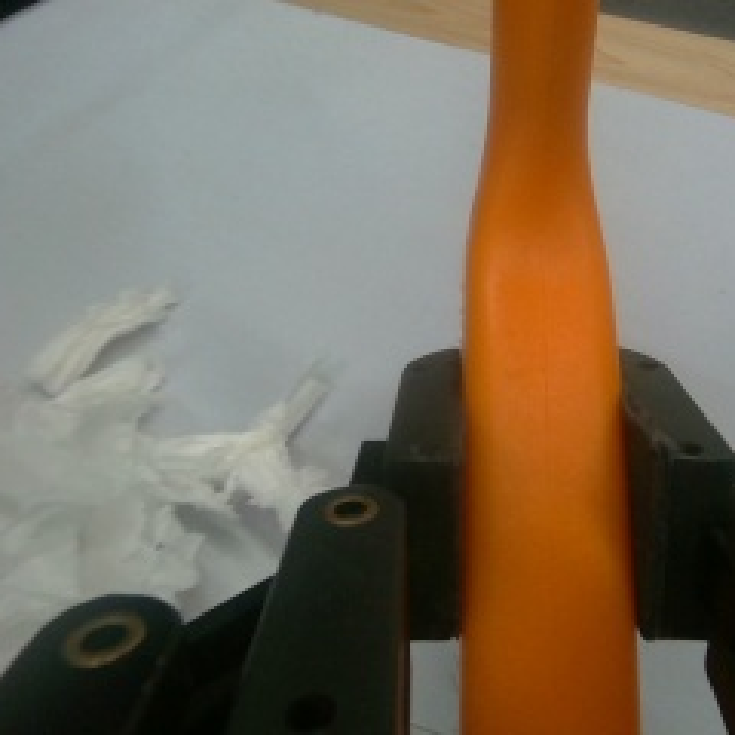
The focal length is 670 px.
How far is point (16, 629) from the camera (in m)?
0.16
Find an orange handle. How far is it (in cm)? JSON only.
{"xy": [549, 663], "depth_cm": 7.7}
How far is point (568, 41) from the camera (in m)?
0.10
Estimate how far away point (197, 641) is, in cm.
6.3
